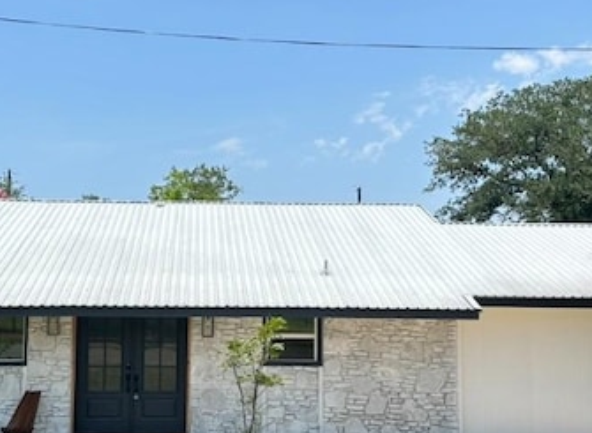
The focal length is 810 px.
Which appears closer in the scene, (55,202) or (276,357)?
(276,357)

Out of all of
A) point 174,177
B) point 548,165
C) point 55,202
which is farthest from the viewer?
point 174,177

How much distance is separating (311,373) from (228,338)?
1475mm

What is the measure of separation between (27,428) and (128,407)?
166 cm

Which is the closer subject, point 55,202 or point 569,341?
point 569,341

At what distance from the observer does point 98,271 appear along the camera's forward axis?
1354cm

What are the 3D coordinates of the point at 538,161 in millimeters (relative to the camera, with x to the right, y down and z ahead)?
(8992, -2017, 30981)

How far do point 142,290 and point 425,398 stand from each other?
4.94m

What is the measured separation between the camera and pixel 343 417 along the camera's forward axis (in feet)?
43.3

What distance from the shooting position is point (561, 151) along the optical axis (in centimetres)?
2972

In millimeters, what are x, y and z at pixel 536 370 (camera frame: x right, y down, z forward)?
(4011, 2585, 13789)

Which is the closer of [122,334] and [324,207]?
[122,334]

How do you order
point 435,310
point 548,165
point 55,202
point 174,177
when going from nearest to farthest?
point 435,310
point 55,202
point 548,165
point 174,177

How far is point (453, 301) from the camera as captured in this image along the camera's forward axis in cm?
1278

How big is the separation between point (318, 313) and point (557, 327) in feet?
14.1

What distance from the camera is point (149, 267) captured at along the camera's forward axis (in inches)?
546

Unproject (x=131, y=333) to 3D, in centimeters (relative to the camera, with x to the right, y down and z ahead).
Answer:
(-271, 192, 1315)

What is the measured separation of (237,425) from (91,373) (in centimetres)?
255

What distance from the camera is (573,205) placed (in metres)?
29.0

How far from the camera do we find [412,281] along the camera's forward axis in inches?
541

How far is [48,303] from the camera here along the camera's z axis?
12.0 m

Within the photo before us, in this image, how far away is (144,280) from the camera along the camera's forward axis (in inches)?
521

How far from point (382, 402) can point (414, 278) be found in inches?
85.1
